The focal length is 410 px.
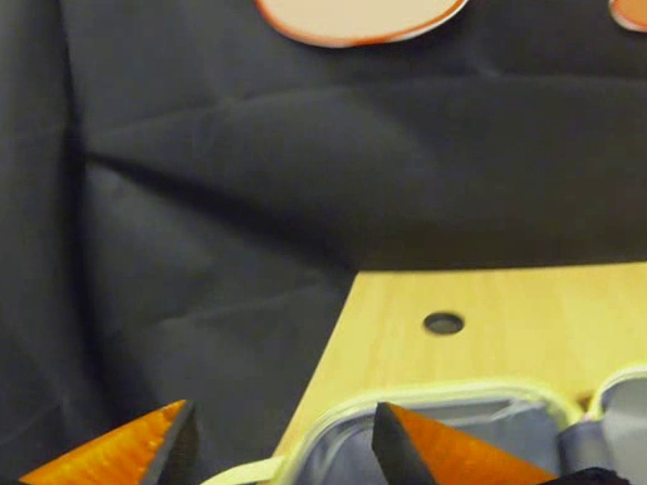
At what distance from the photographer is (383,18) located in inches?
15.63

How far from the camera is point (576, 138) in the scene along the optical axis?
1.399ft

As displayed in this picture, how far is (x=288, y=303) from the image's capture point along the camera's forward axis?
0.681 m

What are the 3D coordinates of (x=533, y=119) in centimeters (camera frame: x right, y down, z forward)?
(26.6, -16.9, 43.0)

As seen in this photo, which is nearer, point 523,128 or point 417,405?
point 417,405

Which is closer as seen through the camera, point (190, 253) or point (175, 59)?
point (175, 59)

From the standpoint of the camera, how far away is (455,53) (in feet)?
1.328

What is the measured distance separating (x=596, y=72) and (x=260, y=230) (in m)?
0.551

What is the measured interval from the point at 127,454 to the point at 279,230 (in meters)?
0.529

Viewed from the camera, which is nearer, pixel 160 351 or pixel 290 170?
pixel 290 170

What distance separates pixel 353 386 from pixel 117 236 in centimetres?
44.2

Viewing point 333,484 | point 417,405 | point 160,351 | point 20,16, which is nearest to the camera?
point 333,484

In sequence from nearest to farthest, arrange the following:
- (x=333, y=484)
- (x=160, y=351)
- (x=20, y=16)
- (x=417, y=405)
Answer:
1. (x=333, y=484)
2. (x=417, y=405)
3. (x=20, y=16)
4. (x=160, y=351)

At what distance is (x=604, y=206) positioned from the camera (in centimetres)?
46.8

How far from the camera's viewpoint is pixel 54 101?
46.0cm

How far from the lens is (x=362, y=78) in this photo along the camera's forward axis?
448mm

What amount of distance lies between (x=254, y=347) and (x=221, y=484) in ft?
1.482

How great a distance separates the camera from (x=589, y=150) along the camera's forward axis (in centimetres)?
42.9

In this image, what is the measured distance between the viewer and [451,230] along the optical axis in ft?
1.817

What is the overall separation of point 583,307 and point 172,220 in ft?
2.101

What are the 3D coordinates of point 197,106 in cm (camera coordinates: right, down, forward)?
(-17.0, -21.4, 50.2)

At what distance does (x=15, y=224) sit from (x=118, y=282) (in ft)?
0.694

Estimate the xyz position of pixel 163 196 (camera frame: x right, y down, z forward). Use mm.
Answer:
(-252, -82, 592)
